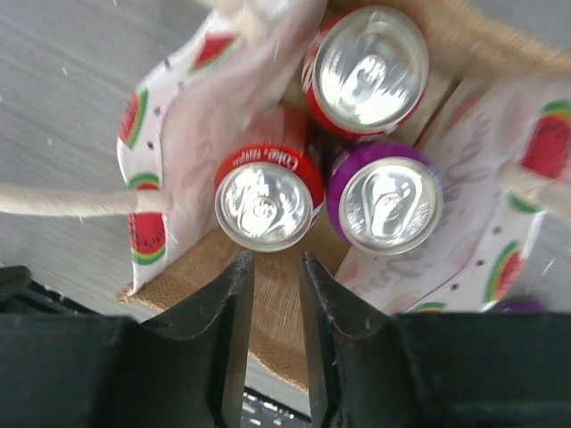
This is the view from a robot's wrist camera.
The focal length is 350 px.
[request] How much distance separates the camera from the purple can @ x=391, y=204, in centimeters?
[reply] About 18.7 centimeters from the camera.
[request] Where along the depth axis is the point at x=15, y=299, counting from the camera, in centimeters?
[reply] I'd say 36.4 centimeters.
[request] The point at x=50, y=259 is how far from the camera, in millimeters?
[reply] About 355 millimeters from the camera.
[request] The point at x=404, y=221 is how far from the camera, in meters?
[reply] About 0.189 meters.
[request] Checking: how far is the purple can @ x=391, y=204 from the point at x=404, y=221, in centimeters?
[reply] That's roughly 1.3 centimeters.
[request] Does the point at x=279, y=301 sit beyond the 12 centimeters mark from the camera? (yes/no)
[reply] yes
